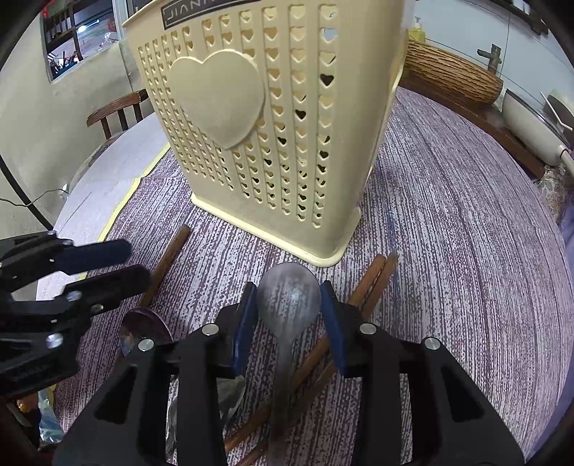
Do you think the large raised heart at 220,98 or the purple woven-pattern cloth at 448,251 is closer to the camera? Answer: The large raised heart is in front.
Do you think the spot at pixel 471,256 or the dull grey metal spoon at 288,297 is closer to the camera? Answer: The dull grey metal spoon at 288,297 is in front.
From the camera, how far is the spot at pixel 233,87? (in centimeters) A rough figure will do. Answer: Depth: 7 centimeters.
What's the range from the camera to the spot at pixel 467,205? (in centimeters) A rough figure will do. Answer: 17 centimeters or so.
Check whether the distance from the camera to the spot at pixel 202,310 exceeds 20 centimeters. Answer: no
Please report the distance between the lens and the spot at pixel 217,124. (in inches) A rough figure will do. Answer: It's about 3 inches away.
